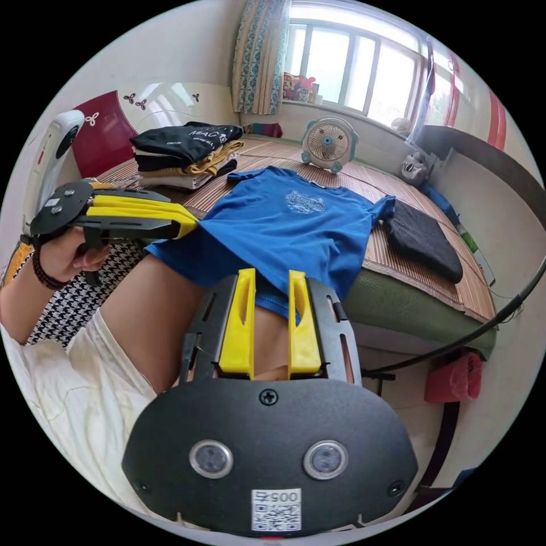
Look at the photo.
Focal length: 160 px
Q: How much is the distance from the point at (347, 140) to the point at (261, 207) (centimeters)? Roughly is fine. Answer in JSON.
A: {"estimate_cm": 80}
Q: Of the point at (302, 232) and the point at (136, 328), which sits deeper in the scene? Answer in JSON.
A: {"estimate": "point at (302, 232)"}
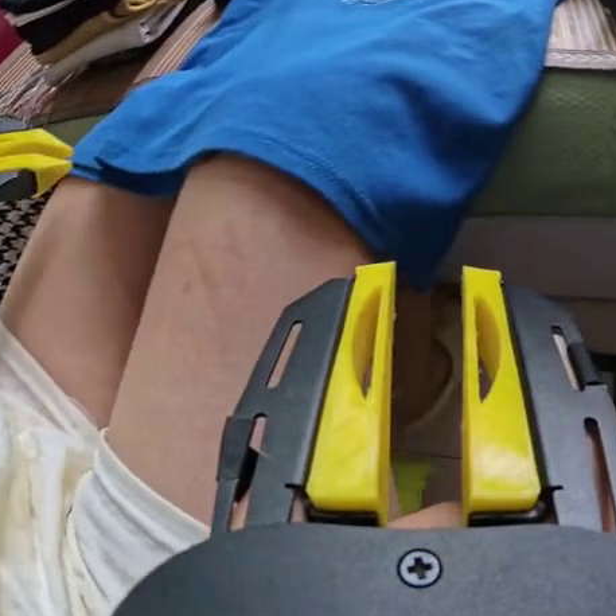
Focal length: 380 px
Q: How much is the distance from the point at (106, 218) to the point at (266, 585) (centimeters)? Roughly is fine. Answer in JSON.
A: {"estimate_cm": 37}
Q: Of the point at (250, 549) and the point at (106, 218), which sits deeper in the scene? Answer in JSON.
A: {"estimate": "point at (106, 218)"}
